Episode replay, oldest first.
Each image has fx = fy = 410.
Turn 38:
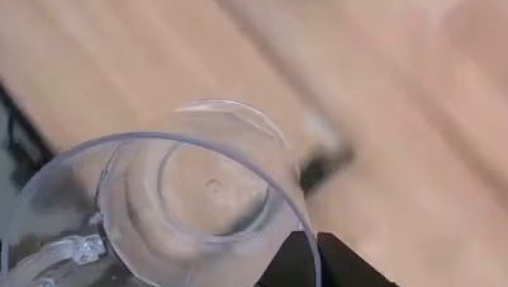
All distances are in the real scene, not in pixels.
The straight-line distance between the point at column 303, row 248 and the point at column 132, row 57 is thirty-six centimetres.
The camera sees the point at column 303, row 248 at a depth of nine centimetres.
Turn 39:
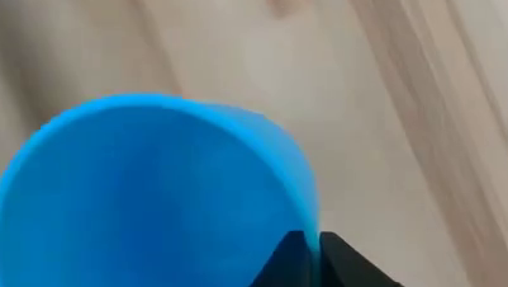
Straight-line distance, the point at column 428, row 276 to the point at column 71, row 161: twenty-one centimetres.
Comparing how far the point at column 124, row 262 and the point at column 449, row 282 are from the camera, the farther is the point at column 449, row 282.
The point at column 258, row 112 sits twenty-six centimetres from the camera.
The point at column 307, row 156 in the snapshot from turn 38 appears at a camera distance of thirty-five centimetres.
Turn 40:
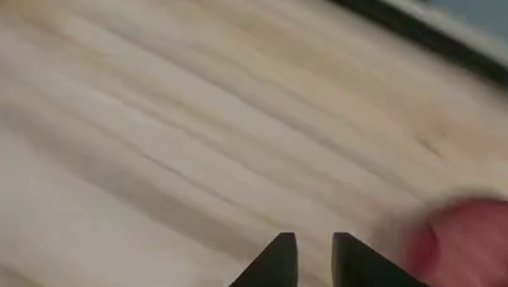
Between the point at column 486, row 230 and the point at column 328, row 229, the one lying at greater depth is the point at column 328, row 229.
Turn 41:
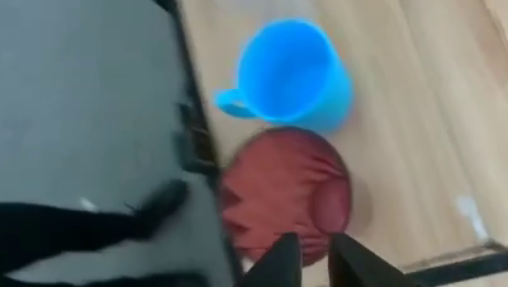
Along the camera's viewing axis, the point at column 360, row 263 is eight centimetres out.
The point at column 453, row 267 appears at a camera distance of twenty-two centimetres.
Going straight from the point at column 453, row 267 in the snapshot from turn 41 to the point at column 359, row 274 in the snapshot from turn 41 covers eighteen centimetres.
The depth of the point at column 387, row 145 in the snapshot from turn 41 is thirty-nine centimetres.
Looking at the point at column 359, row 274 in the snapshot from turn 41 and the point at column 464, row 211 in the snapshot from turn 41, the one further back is the point at column 464, row 211 in the snapshot from turn 41.
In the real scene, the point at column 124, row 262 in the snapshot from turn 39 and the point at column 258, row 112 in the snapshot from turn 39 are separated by fourteen centimetres, point to point.
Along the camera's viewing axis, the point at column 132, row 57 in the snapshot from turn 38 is forty-one centimetres out.
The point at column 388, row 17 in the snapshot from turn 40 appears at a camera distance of forty-four centimetres.
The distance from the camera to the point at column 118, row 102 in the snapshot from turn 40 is forty-four centimetres.
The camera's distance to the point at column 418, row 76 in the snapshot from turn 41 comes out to thirty-nine centimetres.
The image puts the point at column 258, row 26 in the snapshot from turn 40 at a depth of forty-five centimetres.
